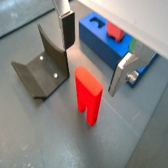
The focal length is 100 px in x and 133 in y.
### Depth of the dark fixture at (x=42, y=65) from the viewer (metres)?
0.311 metres.

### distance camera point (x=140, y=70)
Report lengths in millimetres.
242 millimetres.

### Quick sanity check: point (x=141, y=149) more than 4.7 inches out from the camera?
Yes.

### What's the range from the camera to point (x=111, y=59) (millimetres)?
296 millimetres.

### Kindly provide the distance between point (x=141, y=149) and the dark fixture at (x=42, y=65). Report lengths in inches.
11.6 inches.

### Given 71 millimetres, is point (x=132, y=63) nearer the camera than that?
No.

